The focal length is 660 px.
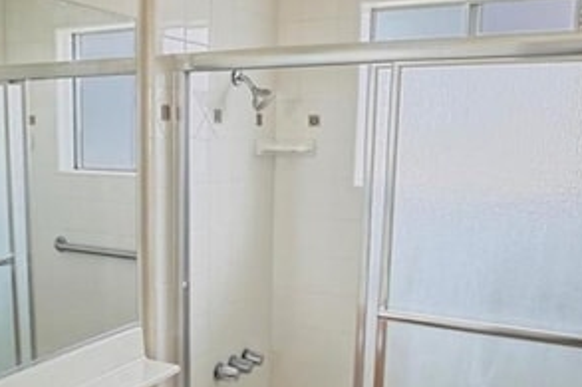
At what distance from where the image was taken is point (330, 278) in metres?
3.01

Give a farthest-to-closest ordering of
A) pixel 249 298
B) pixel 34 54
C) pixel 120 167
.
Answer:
pixel 249 298, pixel 120 167, pixel 34 54

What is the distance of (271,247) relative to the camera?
3.09m

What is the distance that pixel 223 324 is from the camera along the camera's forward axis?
8.73 feet

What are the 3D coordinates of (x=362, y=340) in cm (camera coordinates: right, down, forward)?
(23, 48, 213)

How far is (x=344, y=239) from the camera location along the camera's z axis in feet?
9.80

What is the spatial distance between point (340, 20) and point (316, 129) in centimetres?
47

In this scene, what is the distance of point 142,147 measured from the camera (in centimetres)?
211

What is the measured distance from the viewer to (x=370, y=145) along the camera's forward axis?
2.12m

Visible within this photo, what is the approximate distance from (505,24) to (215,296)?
161cm

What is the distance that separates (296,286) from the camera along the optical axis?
3.08m

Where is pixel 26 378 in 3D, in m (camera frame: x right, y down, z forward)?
(-0.70, 0.49, 1.63)

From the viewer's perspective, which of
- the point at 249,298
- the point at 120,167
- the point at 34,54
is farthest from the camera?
the point at 249,298

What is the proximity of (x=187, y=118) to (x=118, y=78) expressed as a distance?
0.32 m

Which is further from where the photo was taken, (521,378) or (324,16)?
(324,16)

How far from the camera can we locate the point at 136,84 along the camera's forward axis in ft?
6.83

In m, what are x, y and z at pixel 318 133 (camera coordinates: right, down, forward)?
(0.11, -0.25, 3.01)

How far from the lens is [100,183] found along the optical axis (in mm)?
2002

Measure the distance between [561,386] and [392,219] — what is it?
685 millimetres

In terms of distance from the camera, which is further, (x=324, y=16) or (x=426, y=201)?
(x=324, y=16)

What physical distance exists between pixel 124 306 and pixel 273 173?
1199mm

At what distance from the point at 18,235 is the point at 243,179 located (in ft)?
3.97

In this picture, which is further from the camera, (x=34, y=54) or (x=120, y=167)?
(x=120, y=167)
